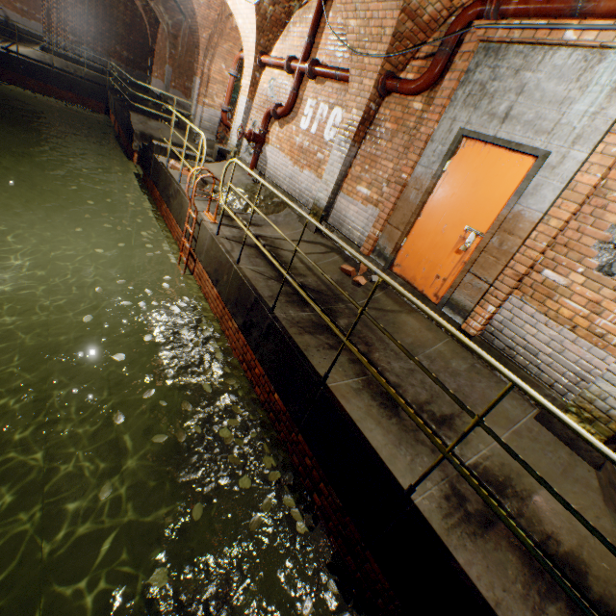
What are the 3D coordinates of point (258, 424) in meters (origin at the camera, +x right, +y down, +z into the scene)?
(-0.64, 1.51, 3.97)

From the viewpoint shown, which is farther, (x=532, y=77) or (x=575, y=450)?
(x=532, y=77)

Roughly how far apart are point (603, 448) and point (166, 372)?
822cm

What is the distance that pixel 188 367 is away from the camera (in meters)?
6.68

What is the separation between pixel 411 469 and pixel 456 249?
301cm

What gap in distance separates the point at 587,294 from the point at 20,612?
8676mm

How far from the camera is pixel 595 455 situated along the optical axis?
3055 mm

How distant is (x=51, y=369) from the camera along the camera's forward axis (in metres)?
7.73

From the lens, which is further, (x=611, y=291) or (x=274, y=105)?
(x=274, y=105)

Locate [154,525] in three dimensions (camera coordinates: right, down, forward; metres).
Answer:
(-2.81, 3.97, 5.63)

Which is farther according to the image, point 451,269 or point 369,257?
point 369,257

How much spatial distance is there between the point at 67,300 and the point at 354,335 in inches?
396

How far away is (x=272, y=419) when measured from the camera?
4.04 m

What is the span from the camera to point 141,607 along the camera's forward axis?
4.78m

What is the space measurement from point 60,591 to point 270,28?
12190mm

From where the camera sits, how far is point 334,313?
443 centimetres

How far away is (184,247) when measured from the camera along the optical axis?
6.86 meters

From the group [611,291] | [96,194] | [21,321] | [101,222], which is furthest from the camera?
[96,194]

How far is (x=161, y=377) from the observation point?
7.73 m

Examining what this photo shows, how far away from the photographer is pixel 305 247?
605 centimetres

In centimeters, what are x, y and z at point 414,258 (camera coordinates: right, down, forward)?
(168, -78, 486)

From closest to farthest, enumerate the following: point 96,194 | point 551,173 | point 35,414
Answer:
point 551,173 → point 35,414 → point 96,194

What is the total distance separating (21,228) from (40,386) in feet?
28.3
